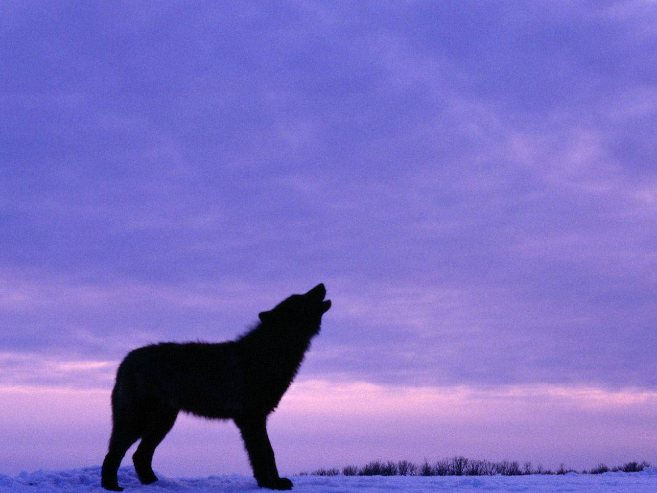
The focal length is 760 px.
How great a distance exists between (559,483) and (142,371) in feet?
18.5

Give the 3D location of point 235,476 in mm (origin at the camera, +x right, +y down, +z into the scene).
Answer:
(-1353, 3361, 11116)

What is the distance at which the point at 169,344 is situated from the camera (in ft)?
32.3

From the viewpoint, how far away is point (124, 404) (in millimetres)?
9602

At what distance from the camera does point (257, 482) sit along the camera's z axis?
9.82 m

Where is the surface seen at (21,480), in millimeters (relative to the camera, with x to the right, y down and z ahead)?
(-3857, 2942, 9664)

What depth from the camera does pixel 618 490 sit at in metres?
9.32

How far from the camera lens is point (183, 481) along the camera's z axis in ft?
34.3

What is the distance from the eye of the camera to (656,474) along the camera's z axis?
11753 millimetres

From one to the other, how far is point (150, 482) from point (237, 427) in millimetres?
1492

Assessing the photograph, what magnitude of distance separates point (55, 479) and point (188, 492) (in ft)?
6.40

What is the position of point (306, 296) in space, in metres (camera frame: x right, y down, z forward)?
(-0.28, 0.66, 9.87)

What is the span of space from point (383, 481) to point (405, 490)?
994 mm

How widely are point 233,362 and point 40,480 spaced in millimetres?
2897

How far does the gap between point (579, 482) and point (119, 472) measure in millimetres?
6218

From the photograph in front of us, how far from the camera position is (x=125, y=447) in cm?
952

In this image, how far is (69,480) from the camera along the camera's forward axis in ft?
32.5

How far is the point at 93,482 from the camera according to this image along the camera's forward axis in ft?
32.4
